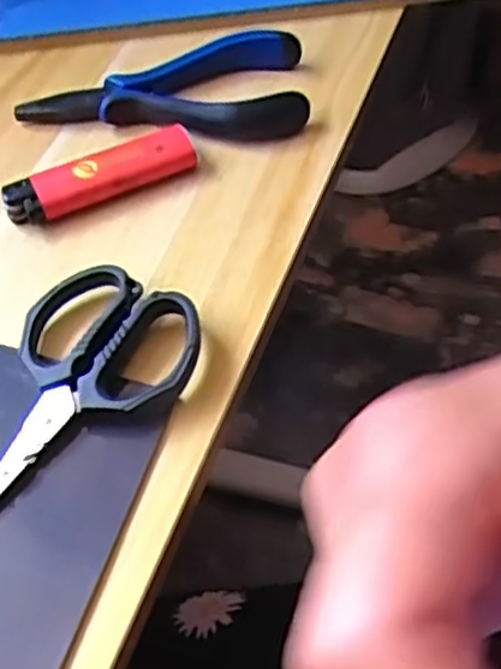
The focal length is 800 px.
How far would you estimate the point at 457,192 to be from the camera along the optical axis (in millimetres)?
1524

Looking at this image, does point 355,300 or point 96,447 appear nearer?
point 96,447

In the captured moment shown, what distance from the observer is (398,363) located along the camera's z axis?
4.034 feet

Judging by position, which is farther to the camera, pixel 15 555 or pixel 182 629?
pixel 182 629

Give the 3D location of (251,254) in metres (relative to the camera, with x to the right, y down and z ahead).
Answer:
(0.000, -0.030, 0.300)

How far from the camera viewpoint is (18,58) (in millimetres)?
368

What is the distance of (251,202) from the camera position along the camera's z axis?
0.316 m

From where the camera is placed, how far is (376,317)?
131.6 cm

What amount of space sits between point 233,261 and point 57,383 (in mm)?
83

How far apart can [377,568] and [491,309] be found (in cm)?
126.4

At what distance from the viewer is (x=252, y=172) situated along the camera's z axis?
325 mm

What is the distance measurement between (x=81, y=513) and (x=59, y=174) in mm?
135

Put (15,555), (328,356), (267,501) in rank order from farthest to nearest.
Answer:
1. (328,356)
2. (267,501)
3. (15,555)

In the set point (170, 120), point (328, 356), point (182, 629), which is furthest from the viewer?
point (328, 356)

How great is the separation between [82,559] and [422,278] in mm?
1204

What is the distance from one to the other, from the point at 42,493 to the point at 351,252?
1.221 m

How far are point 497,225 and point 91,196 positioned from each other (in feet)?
4.166

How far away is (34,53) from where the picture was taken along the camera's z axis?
0.368 metres

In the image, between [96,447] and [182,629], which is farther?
[182,629]

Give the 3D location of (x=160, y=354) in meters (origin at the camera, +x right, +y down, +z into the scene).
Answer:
(-0.031, 0.007, 0.275)

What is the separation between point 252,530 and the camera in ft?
3.591

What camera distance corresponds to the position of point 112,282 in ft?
0.925

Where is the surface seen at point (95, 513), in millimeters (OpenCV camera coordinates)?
(-48, 56, 246)
